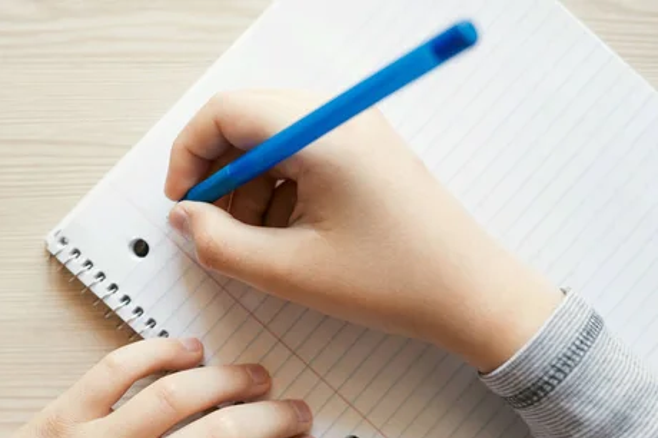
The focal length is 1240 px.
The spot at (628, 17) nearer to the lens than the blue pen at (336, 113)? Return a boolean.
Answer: false
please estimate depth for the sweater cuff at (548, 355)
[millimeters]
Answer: 469 mm
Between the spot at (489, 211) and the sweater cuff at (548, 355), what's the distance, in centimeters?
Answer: 8 cm
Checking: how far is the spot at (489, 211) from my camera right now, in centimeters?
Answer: 52 cm
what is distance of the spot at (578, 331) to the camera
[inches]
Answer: 19 in
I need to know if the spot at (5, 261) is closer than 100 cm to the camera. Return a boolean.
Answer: true
